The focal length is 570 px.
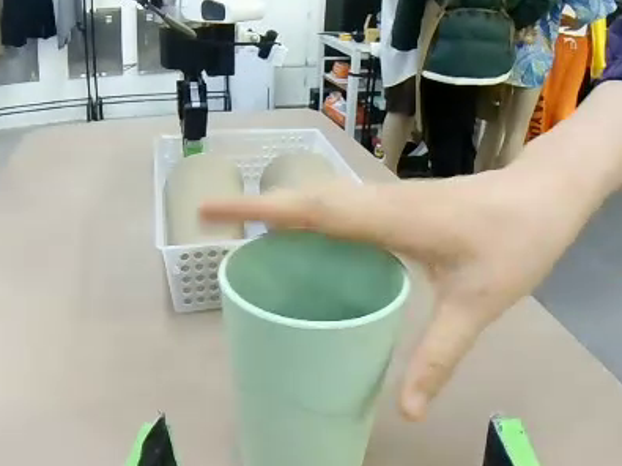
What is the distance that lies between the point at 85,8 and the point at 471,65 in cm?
289.4

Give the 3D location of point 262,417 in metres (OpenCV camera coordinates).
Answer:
(-0.023, 0.086, 0.255)

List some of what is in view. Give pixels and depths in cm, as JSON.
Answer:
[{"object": "mint green cup", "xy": [312, 372], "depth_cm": 23.1}]

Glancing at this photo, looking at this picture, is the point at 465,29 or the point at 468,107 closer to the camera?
the point at 465,29

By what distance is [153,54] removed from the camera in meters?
3.869

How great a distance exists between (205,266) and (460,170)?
6.100 feet

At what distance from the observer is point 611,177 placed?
0.251 meters

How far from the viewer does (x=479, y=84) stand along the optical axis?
1926 millimetres

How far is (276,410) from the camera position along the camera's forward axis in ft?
0.813

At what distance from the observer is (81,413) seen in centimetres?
38.2

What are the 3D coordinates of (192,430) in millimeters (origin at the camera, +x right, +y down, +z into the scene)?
(-83, 136, 376)

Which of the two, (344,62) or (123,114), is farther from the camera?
(123,114)

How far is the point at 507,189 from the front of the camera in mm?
242

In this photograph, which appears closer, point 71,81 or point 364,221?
point 364,221

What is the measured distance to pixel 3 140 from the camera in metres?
3.627

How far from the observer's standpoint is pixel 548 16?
79.49 inches

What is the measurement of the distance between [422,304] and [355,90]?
272.3cm
